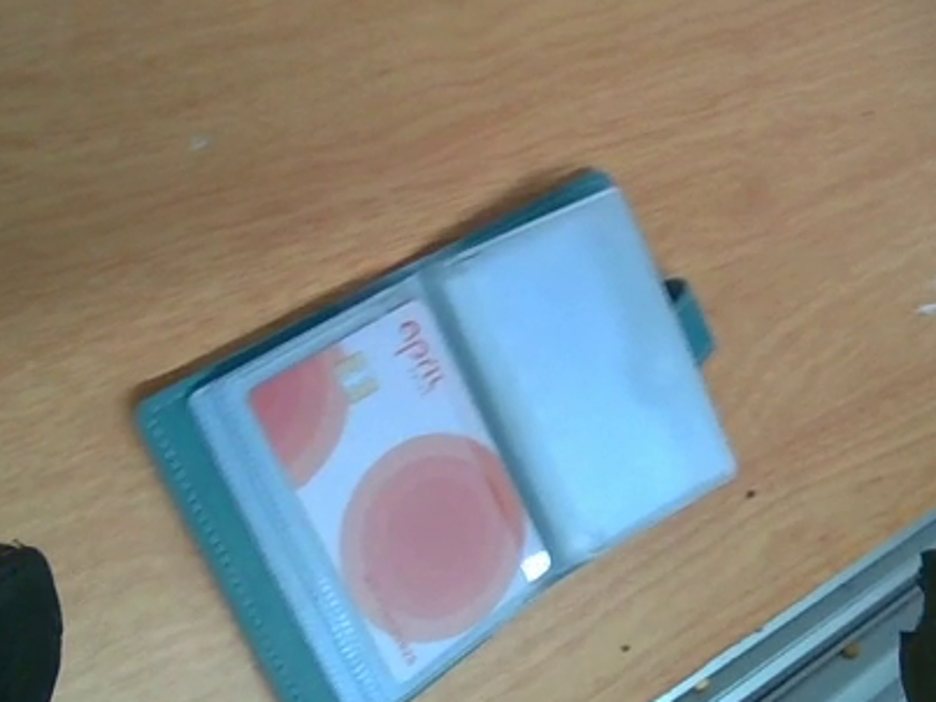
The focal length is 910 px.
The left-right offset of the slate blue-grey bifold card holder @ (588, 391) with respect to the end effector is 3.0 cm to the right.
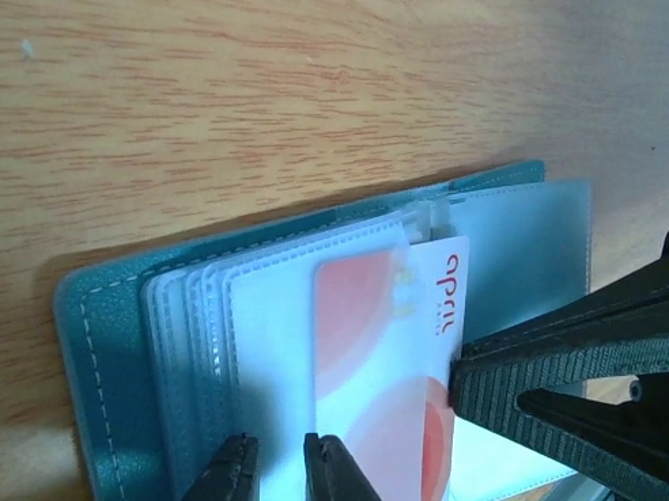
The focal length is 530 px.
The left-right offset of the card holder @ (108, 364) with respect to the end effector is 2.7 cm to the left.
